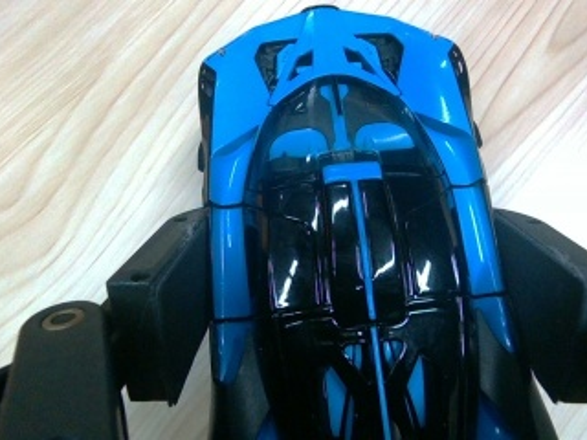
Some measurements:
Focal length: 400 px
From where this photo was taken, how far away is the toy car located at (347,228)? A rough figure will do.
75 mm

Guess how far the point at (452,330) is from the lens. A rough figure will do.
72 mm

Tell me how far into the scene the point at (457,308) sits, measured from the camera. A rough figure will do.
73 mm

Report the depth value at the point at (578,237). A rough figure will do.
123 mm

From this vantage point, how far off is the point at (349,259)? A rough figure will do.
74 mm

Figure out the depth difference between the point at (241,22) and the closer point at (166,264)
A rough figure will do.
92 mm

